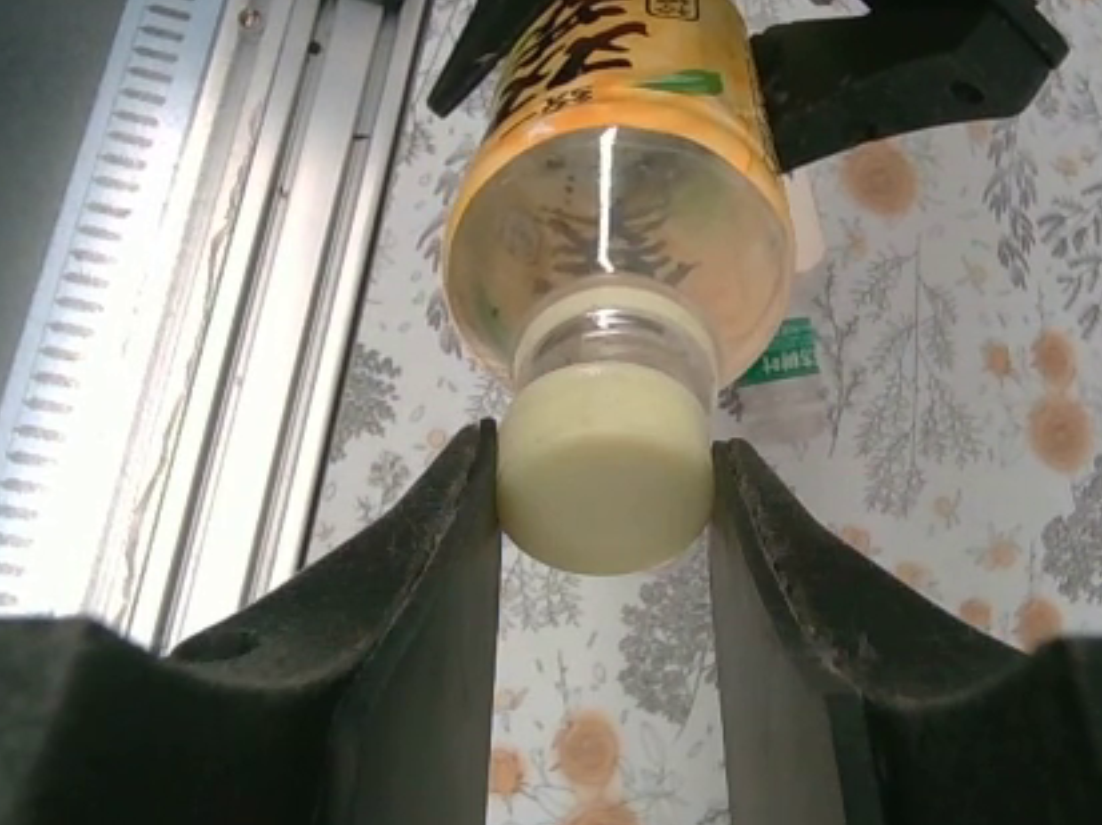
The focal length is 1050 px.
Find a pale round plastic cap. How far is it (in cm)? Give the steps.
Location: (604, 439)
Opposite edges: (500, 467), (711, 467)
Size in pixels = 711 - 500 = 211 px
Physical size ≈ 2.7 cm
Depth = focal length × physical size / size in pixels = 1050 × 2.7 / 211 = 13.4 cm
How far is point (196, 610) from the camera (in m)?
0.431
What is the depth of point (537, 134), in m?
0.168
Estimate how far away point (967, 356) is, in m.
0.571
